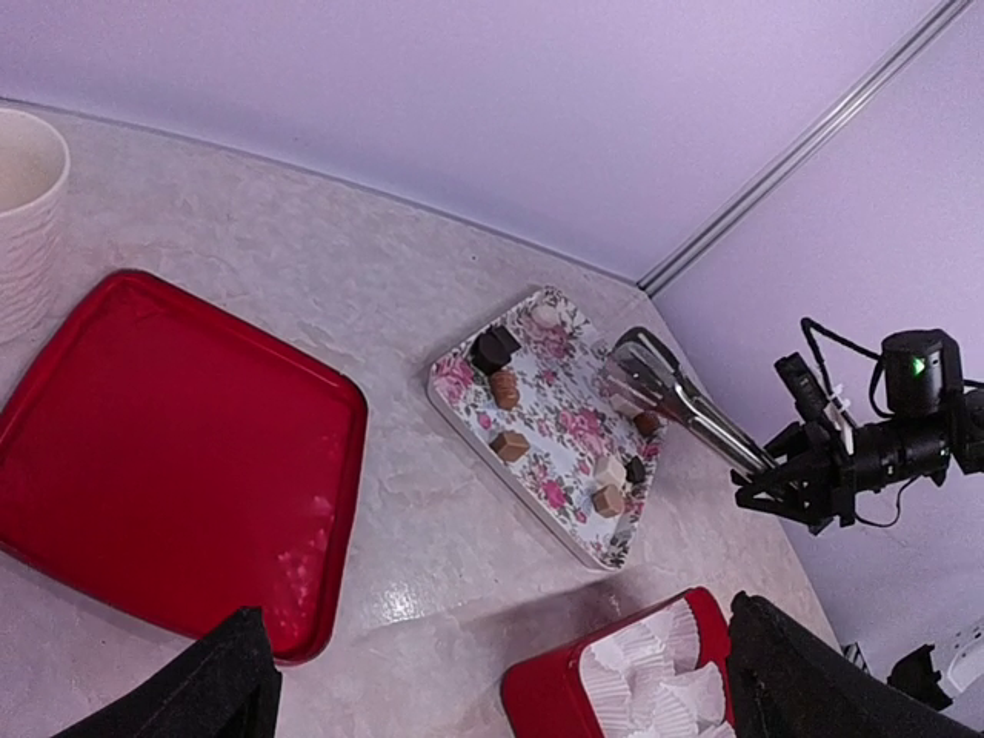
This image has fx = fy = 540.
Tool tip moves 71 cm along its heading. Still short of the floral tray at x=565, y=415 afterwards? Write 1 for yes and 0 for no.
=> 0
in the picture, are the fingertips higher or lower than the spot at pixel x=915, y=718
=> Higher.
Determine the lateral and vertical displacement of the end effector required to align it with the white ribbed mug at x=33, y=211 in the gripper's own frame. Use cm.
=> Left by 20.0 cm, then up by 7.5 cm.
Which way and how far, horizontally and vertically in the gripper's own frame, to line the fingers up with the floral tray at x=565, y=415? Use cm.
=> Right by 6.6 cm, then down by 16.9 cm.
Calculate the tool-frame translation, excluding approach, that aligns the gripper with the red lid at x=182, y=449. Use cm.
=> Left by 16.0 cm, then down by 5.8 cm.
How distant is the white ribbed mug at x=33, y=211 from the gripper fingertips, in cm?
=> 24.5 cm.
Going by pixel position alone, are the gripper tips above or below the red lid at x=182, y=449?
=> Below.
